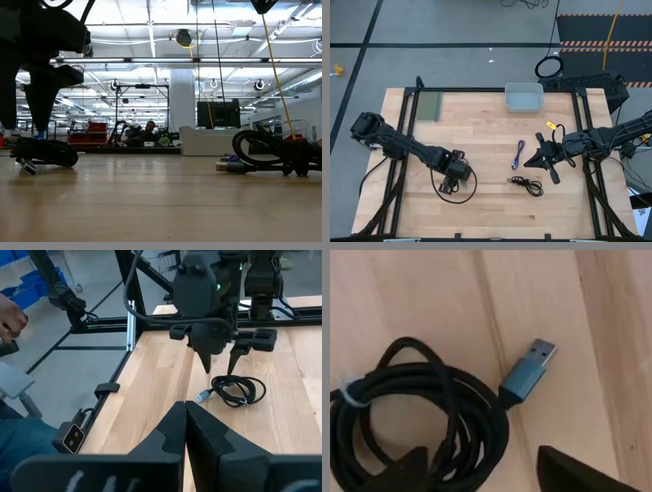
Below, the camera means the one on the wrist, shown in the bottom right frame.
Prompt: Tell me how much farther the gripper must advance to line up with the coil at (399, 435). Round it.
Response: Approx. 2 in

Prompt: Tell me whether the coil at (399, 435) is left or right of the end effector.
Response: Left

